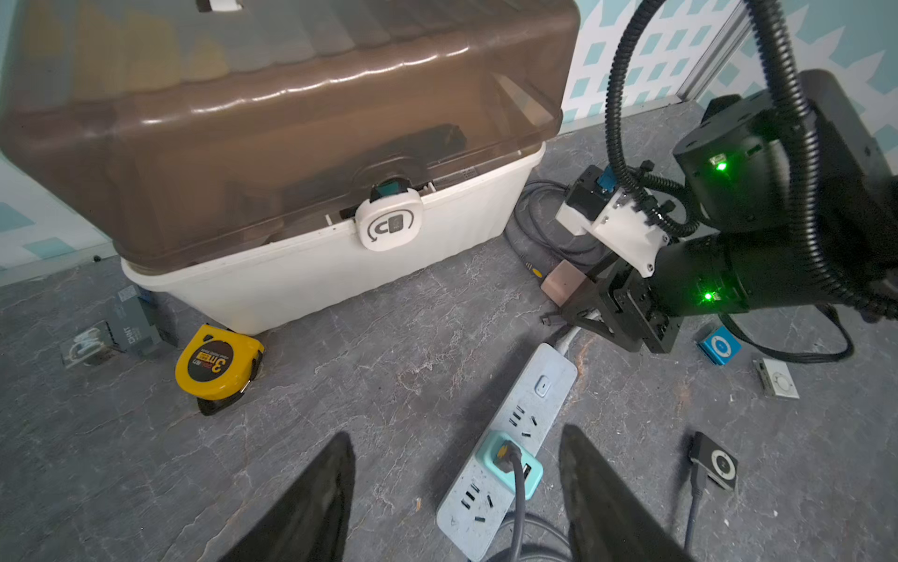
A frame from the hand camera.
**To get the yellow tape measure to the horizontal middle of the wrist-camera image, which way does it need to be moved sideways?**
right

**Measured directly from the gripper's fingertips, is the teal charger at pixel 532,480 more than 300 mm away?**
No.

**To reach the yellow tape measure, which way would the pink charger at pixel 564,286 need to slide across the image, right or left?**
left

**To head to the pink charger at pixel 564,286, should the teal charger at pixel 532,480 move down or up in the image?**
up

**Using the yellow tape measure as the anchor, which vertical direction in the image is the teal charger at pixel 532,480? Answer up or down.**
down

